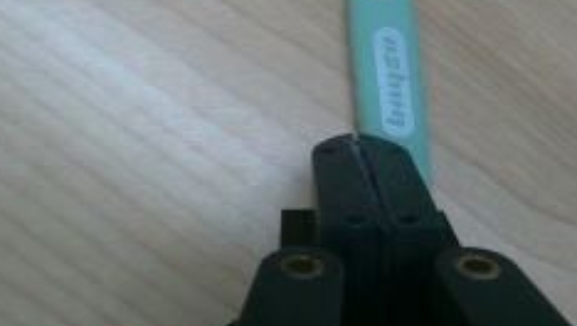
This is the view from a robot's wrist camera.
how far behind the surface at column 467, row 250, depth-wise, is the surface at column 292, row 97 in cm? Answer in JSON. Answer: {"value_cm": 4.4}
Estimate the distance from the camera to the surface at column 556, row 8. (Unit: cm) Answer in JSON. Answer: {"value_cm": 12.8}
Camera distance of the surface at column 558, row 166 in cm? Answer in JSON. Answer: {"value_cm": 12.0}
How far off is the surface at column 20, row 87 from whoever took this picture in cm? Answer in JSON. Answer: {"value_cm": 11.2}
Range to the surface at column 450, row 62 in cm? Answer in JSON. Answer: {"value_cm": 12.3}
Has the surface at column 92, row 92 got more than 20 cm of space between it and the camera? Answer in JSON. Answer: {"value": false}
